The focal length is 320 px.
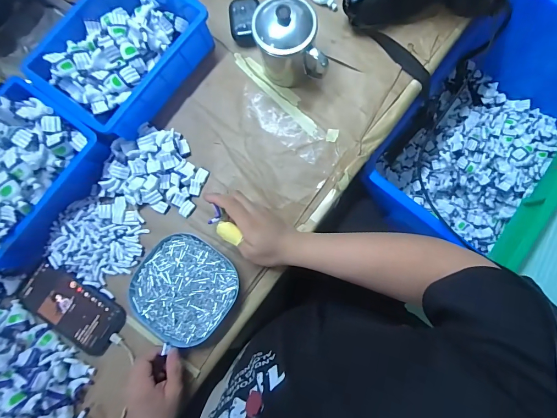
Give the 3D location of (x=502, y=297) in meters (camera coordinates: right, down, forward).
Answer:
(0.209, 0.082, 0.281)

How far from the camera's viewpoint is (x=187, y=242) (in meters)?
0.486

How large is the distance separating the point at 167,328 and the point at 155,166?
0.245 meters

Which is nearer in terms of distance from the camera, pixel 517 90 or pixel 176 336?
pixel 176 336

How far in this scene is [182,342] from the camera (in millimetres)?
469

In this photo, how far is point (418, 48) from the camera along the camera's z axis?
50.6 cm

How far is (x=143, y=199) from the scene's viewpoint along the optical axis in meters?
0.512

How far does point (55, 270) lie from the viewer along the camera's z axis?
523 mm

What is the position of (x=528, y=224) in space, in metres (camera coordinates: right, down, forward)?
(0.362, 0.023, 0.434)

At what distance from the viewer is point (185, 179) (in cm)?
50.8

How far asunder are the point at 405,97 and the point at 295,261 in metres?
0.322

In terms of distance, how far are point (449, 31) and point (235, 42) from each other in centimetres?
35.8

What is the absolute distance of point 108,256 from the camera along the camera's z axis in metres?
0.513

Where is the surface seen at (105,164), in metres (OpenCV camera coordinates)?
(-0.265, -0.068, 0.510)

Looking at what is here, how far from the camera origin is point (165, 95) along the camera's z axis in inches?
20.95

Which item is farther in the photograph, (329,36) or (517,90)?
(517,90)

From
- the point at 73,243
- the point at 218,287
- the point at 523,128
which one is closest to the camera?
the point at 218,287

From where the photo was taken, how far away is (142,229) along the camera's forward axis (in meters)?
0.520

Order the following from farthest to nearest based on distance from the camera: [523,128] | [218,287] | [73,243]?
[523,128] > [73,243] > [218,287]

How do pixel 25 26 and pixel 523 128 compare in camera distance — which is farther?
pixel 523 128

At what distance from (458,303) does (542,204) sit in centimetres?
26.3

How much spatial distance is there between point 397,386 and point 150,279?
0.385 metres

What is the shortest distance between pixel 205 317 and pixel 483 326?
0.363 metres
